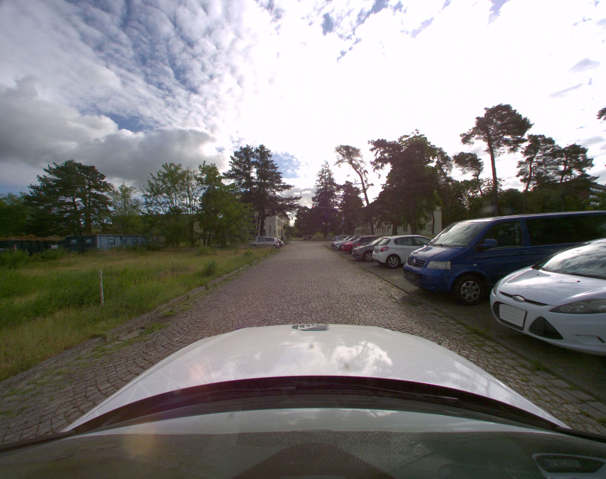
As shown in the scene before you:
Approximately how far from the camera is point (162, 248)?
23932 mm

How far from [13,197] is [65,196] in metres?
18.5

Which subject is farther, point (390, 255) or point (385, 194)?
point (385, 194)

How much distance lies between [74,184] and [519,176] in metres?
96.1

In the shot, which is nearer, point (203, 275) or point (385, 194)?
point (203, 275)

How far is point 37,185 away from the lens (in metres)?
43.9

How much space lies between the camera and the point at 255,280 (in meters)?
8.11

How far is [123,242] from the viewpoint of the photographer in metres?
22.4

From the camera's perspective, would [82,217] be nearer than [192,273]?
No

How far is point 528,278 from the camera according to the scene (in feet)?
11.5

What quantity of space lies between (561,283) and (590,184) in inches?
2313

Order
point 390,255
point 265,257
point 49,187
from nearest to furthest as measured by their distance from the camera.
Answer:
1. point 390,255
2. point 265,257
3. point 49,187

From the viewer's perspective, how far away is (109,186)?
187 ft

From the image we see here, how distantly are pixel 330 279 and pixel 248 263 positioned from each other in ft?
22.3

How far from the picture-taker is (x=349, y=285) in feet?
22.8

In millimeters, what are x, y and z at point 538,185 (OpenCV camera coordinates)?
(49594, -11142, 48566)

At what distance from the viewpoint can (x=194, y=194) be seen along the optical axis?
84.9 feet

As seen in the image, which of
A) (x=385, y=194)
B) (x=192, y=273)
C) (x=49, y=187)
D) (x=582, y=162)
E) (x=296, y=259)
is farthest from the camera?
(x=49, y=187)

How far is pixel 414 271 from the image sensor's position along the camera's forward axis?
5.60m

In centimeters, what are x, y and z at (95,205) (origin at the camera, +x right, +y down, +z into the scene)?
(-4452, -692, 4778)

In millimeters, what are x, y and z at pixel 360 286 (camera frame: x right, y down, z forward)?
(1602, 1427, 6796)

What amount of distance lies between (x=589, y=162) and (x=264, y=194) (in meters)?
59.0

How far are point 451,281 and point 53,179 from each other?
2665 inches
